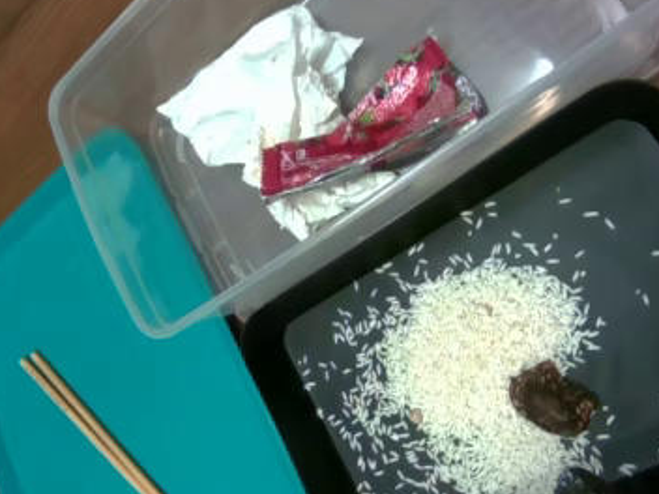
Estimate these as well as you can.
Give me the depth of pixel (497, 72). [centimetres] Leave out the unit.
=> 36.5
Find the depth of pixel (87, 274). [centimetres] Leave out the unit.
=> 49.8
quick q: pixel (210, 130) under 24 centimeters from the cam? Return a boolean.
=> False
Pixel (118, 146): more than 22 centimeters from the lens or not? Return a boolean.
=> True
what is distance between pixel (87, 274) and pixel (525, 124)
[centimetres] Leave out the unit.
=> 36.0
